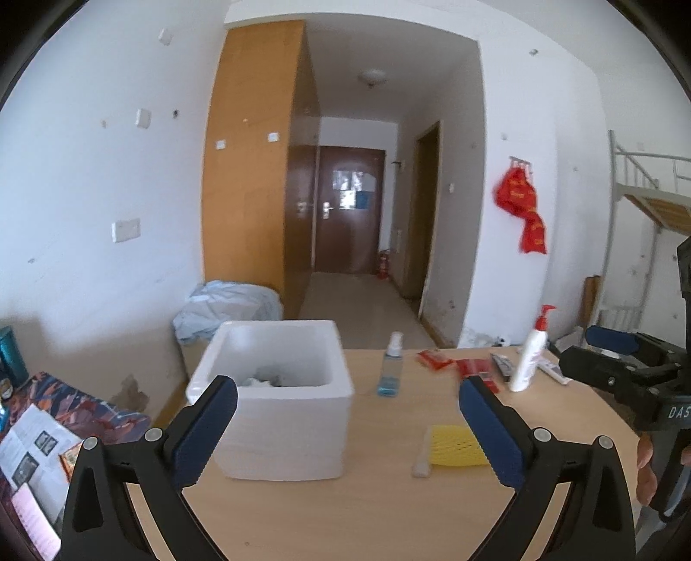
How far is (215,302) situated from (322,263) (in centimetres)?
282.9

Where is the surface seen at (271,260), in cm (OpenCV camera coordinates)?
(-49.4, -26.3, 166.3)

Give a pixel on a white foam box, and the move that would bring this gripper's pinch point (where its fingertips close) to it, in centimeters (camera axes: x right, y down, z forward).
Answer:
(285, 432), offset (-6.5, 10.5, 12.3)

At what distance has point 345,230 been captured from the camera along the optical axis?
403.1cm

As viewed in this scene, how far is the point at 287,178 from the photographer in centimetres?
152.7

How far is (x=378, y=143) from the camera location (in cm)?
358.1

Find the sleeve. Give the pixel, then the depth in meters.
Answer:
[451,445], 0.338 meters

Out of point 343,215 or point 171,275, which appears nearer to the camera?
point 171,275

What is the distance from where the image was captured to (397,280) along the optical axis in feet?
11.87

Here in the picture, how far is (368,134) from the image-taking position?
352.7cm

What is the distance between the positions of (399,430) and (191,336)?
1246 millimetres

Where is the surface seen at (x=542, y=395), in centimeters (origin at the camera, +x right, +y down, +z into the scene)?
(43.9, 21.5, 45.2)

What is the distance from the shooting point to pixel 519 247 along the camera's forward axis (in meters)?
1.59

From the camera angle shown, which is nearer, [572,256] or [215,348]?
[215,348]

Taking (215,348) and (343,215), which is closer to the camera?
(215,348)

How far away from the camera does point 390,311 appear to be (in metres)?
2.85

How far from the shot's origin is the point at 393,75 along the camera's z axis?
6.409 ft

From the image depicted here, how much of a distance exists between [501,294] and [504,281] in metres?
0.10

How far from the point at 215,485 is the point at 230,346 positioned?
0.676ft
